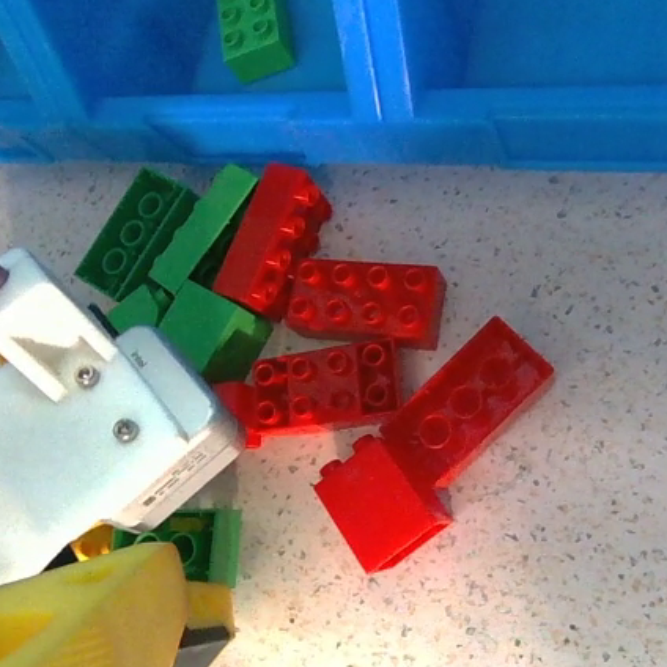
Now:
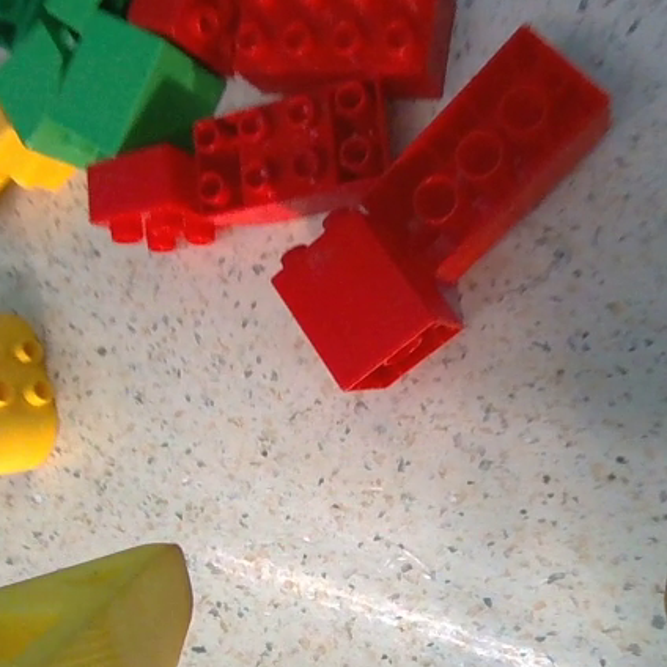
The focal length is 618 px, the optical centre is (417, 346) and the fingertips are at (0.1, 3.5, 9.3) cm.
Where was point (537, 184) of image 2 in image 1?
[506, 420]
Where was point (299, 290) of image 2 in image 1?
[334, 495]
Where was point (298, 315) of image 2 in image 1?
[333, 514]
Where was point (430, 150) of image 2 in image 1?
[431, 396]
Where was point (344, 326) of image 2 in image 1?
[368, 524]
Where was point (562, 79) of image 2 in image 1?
[522, 352]
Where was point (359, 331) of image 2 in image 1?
[377, 526]
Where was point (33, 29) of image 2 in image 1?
[139, 288]
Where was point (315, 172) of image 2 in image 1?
[346, 405]
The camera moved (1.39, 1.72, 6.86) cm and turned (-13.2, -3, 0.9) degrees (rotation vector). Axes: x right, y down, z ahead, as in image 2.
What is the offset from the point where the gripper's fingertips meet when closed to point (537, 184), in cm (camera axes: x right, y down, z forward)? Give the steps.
Match in image 1: (506, 420)
Lens distortion: small
Without the rotation = (506, 420) rotated by (13.2, 3, -0.9) degrees = (539, 275)
Shift in y = 275 - 184 = 91 px
Pixels from centre = 275 - 346 = -71 px
Depth = (focal length · move down - pixels from centre · move ahead) / shift = (618 · 1.72 - (-71) · 6.86) / 91 = (1062.96 - (-487.06)) / 91 = 1550.02 / 91 = 17.0 cm
Right of the camera = (x - centre x) · depth / focal length = (537 - 417) · 17.0 / 618 = 3.3 cm
Down from the camera = (y - centre y) · depth / focal length = (184 - 346) · 17.0 / 618 = -4.5 cm
Offset = (right, down, depth) - fingertips = (3.3, -4.5, 17.0) - (0.1, 3.5, 9.3) = (3.2, -8.0, 7.7) cm
Would the fingertips close on that exact spot? no
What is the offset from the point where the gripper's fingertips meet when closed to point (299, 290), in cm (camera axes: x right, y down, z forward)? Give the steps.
Match in image 1: (334, 495)
Lens distortion: small
Without the rotation = (334, 495) rotated by (13.2, 3, -0.9) degrees = (370, 350)
Shift in x = 370 - 299 = 71 px
Pixels from centre = 370 - 417 = -47 px
Depth = (focal length · move right - pixels from centre · move ahead) / shift = (618 · 1.39 - (-47) · 6.86) / 71 = (859.02 - (-322.42)) / 71 = 1181.44 / 71 = 16.6 cm
Right of the camera = (x - centre x) · depth / focal length = (299 - 417) · 16.6 / 618 = -3.2 cm
Down from the camera = (y - centre y) · depth / focal length = (290 - 346) · 16.6 / 618 = -1.5 cm
Offset = (right, down, depth) - fingertips = (-3.2, -1.5, 16.6) - (0.1, 3.5, 9.3) = (-3.3, -5.0, 7.3) cm
Would the fingertips close on that exact spot? no
